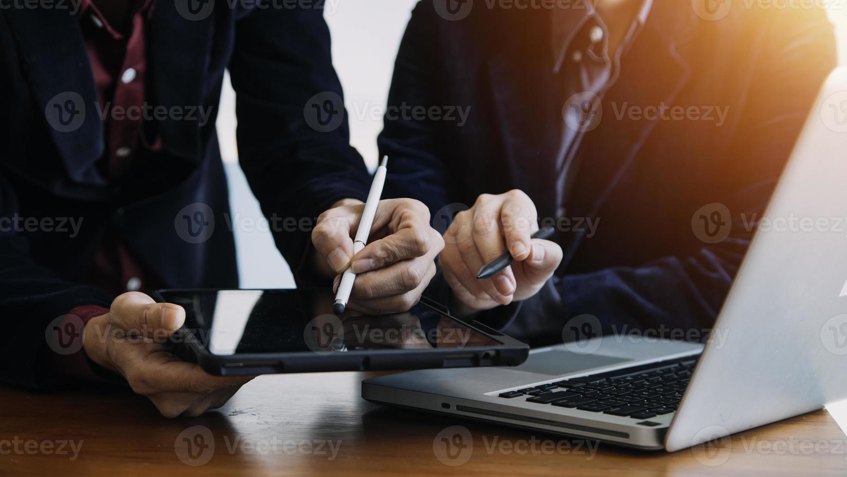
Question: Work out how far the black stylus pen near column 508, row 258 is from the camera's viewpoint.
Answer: About 79.5 centimeters.

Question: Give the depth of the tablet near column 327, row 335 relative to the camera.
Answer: Its depth is about 63.8 centimeters.

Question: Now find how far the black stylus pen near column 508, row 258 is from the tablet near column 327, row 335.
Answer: approx 21.7 centimeters

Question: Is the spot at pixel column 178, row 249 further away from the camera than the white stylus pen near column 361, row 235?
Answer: yes

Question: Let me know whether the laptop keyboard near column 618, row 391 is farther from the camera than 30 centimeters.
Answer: yes

